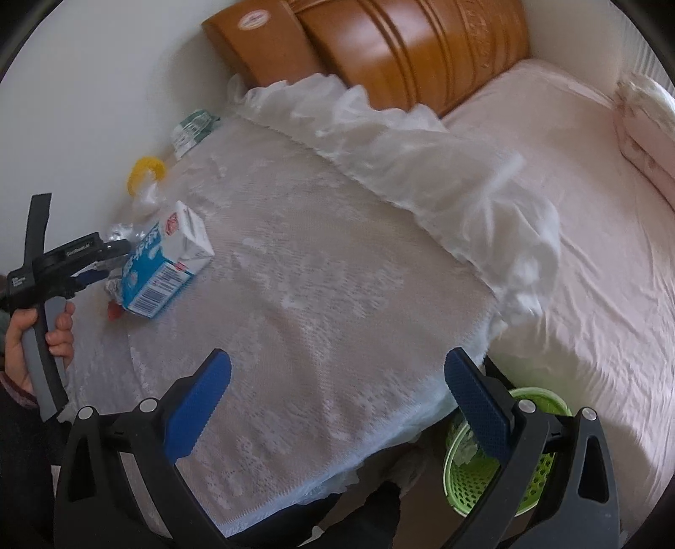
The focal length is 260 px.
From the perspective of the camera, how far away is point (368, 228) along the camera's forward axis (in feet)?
0.593

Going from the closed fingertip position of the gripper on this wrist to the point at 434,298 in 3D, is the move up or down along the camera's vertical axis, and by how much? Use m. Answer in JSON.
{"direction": "up", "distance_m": 0.025}

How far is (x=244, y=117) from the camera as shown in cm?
33.6

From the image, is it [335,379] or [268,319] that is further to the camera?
[268,319]

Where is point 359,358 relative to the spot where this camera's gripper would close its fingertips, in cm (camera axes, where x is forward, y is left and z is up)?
(2.2, -1.2, -1.1)

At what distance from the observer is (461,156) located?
15.3 centimetres

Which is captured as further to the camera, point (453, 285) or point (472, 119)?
point (472, 119)

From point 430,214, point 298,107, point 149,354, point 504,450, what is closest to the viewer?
point 504,450

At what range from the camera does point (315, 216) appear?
200 mm

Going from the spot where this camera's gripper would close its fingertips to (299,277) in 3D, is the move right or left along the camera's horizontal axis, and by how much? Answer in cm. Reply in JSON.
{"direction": "left", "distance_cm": 2.7}

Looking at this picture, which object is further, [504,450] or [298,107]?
[298,107]

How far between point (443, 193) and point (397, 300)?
0.079 m

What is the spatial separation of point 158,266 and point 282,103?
241 mm

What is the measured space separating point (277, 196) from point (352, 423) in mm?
192

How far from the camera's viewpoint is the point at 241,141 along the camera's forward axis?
29.7cm

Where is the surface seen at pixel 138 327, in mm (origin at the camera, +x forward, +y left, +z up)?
(231, 227, -56)

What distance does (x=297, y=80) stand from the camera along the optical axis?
37.7cm

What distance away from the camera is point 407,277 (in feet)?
0.523

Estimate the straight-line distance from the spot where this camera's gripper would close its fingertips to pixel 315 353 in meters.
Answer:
0.036

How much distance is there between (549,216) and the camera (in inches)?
5.40

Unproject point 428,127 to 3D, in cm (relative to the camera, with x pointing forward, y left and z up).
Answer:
(17.8, -7.6, 12.4)

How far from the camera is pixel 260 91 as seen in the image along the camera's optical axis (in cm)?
33.6

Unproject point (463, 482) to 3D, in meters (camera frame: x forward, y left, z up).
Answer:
(0.384, -0.275, -0.444)

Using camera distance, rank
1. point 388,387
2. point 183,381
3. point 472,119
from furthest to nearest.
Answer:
point 472,119 > point 388,387 > point 183,381

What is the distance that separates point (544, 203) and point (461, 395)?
0.154m

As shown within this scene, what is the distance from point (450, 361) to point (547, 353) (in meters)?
0.449

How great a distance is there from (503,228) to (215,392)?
183mm
